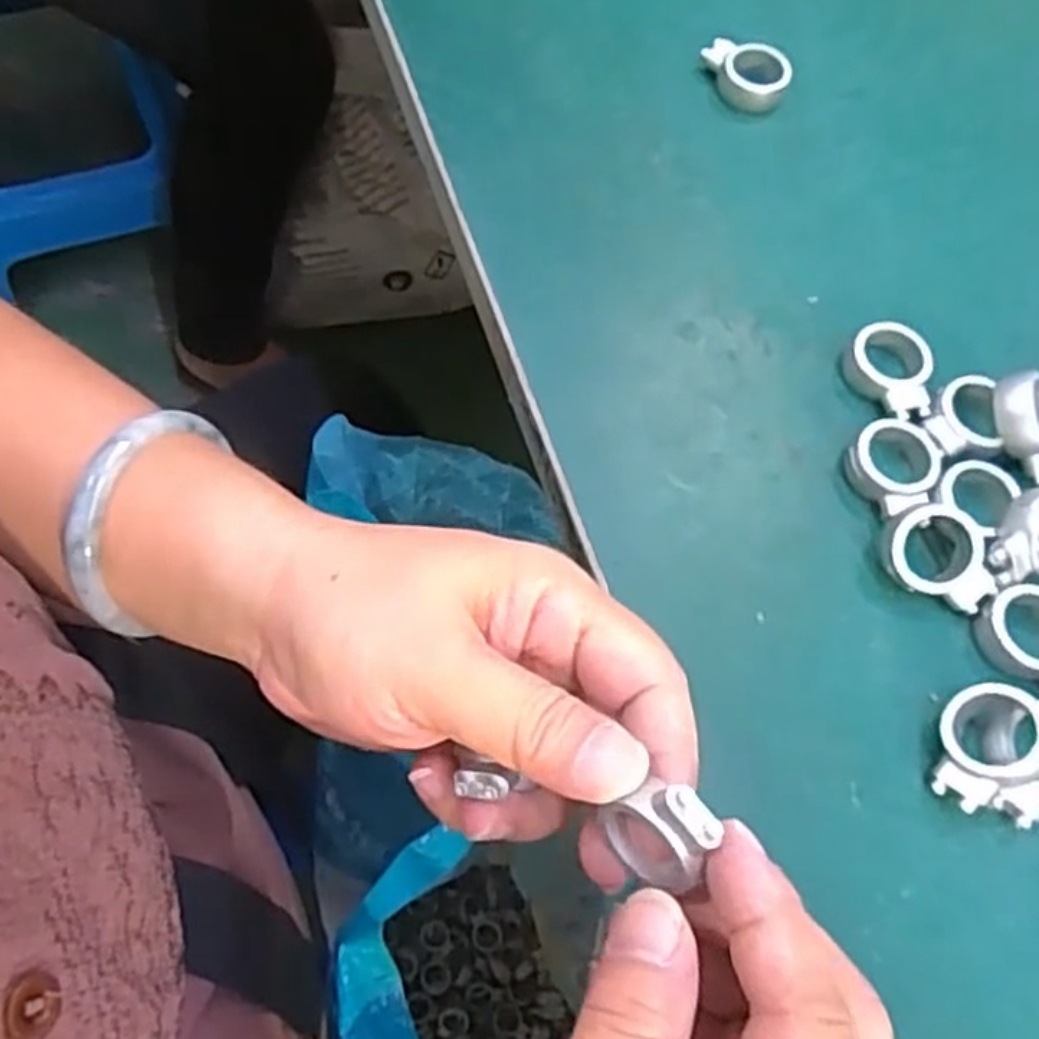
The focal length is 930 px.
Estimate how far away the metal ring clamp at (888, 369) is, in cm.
30.0
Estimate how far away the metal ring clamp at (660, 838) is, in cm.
20.2
